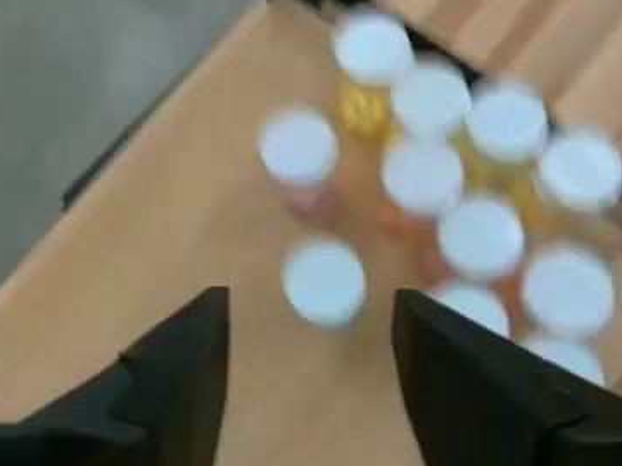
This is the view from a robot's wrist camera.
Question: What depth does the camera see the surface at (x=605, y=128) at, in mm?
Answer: 403 mm.

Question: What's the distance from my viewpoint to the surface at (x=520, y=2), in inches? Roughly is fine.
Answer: 17 in.

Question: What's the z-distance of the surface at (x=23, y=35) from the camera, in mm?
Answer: 1360 mm.

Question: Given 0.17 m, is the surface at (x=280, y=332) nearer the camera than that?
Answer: No.

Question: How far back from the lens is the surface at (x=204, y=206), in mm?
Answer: 253 mm.

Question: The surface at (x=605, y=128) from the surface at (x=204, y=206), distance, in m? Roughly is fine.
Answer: 0.30 m.

